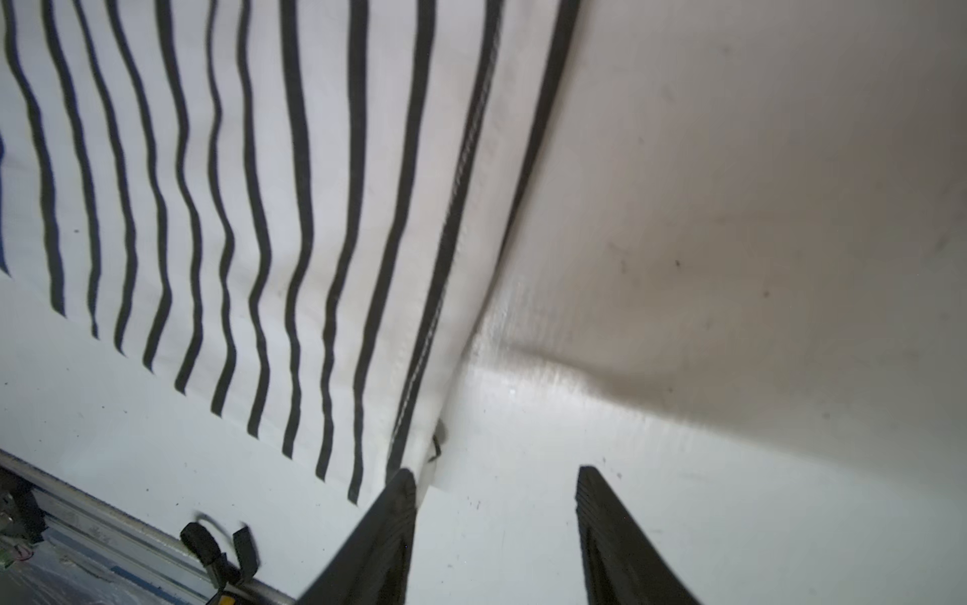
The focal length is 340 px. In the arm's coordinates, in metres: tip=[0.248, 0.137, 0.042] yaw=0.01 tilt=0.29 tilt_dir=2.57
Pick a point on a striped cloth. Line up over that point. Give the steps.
Striped cloth: at (267, 167)
Spot straight below the gripper: (512, 409)
Gap right in the image ≈ -0.090 m
Gap up in the image ≈ 0.080 m
Image right, in the arm's axes = (cos(yaw), sin(yaw)) = (cos(0.01), sin(0.01)) = (1.000, 0.010)
Image up, in the arm's axes = (-sin(yaw), cos(yaw)) = (-0.010, 1.000)
Move = gap right * image right + gap up * image up = -0.090 * (1.000, 0.010) + 0.080 * (-0.010, 1.000) = (-0.091, 0.079) m
Target = tip + move = (0.248, 0.137) + (-0.091, 0.079) = (0.157, 0.216) m
Distance to move = sqrt((-0.091)^2 + 0.079^2) = 0.121 m
Lined up before the move (within 0.02 m)? 0.121 >= 0.02, so no
